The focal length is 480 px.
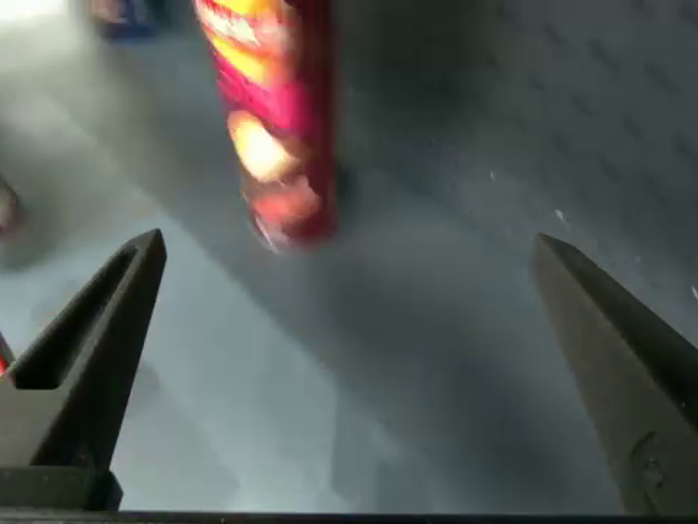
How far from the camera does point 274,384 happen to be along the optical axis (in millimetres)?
276

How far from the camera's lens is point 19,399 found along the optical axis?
0.069 m

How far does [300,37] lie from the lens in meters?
0.236

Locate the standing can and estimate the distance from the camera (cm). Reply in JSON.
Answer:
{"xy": [275, 118], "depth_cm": 26.7}

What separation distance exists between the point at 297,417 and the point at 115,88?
14.25 inches

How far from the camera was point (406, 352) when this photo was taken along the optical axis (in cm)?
28.9

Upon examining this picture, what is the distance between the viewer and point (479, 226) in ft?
1.129

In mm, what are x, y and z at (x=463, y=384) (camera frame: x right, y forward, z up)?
(65, 278, -71)

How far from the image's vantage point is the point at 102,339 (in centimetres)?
8.3

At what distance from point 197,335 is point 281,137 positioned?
0.435ft

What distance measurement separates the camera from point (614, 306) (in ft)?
0.322

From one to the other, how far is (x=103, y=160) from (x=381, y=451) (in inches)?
12.33

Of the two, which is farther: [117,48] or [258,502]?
[117,48]

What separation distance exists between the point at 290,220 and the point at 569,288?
22.9cm

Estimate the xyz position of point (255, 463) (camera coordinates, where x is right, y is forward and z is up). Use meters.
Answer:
(-0.050, 0.251, -0.108)

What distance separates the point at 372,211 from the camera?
0.354 meters

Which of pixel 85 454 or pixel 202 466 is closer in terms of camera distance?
pixel 85 454

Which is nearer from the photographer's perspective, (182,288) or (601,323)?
(601,323)
